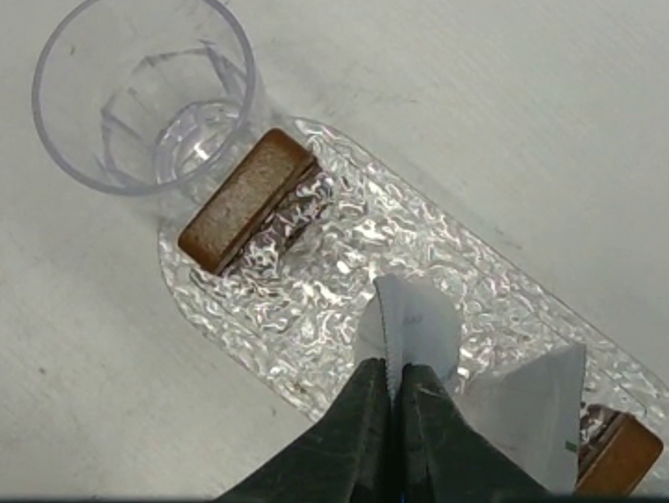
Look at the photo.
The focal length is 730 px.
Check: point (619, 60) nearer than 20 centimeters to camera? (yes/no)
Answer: No.
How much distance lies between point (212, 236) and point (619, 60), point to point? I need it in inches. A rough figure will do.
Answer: 9 inches.
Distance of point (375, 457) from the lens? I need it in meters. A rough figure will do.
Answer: 0.10 meters.
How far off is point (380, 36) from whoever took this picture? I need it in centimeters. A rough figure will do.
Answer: 37 centimeters.
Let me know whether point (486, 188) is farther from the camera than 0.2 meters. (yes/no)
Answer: Yes.
